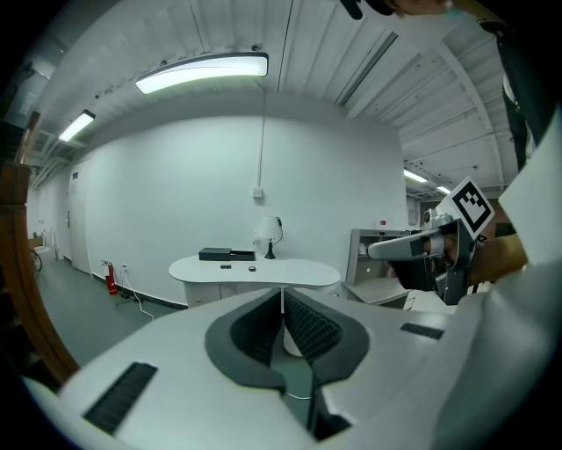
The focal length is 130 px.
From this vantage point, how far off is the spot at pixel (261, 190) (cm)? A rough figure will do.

Maybe 114 cm.

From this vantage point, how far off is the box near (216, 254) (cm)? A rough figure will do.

Maybe 94 cm.

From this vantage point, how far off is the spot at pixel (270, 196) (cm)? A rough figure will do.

Maybe 119 cm.

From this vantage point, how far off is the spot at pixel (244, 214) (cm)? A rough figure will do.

Maybe 118 cm.

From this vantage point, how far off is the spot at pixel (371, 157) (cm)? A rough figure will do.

Maybe 128 cm.

